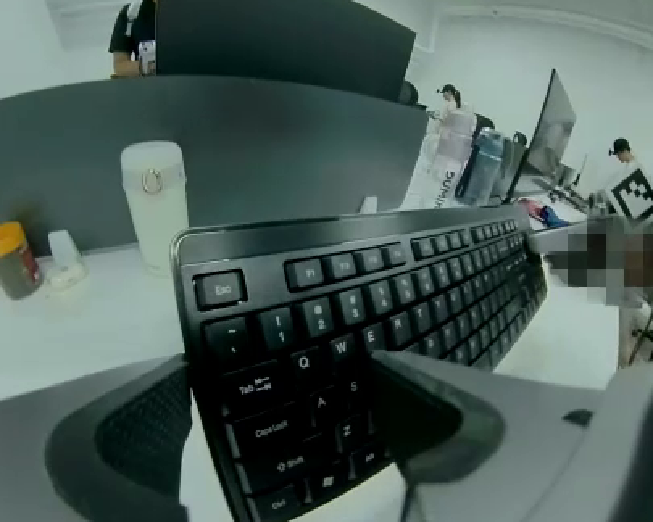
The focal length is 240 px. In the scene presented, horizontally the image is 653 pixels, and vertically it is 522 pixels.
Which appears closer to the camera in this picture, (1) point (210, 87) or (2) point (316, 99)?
(1) point (210, 87)

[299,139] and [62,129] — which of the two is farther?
[299,139]

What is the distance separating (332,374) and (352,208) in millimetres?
455

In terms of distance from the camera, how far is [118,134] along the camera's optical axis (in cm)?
20.1

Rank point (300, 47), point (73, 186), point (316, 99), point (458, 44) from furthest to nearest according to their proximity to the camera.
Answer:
point (458, 44) > point (300, 47) > point (316, 99) > point (73, 186)

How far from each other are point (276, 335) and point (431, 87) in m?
4.829

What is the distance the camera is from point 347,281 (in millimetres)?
108

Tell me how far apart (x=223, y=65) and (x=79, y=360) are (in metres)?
0.495

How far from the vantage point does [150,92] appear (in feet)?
0.645

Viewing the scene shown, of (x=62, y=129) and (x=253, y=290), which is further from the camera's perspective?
(x=62, y=129)

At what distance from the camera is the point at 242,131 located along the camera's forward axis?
29.6cm

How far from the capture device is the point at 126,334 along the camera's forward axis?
0.210m

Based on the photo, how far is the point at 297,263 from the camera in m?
0.098

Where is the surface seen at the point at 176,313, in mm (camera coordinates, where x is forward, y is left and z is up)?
(253, 177, -67)

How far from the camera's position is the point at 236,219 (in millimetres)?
380

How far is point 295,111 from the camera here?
322mm

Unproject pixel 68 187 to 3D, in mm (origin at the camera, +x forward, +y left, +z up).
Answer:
(193, 328, 90)

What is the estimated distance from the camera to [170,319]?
244 millimetres

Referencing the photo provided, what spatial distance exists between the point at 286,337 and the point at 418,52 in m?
4.786

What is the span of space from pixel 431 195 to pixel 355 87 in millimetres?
342

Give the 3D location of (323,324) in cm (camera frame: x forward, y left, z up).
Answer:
(10.0, 0.1, -2.6)

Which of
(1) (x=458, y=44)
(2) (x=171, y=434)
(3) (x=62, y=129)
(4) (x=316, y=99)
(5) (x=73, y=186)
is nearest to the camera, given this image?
(2) (x=171, y=434)

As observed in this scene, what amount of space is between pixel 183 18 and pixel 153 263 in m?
0.398
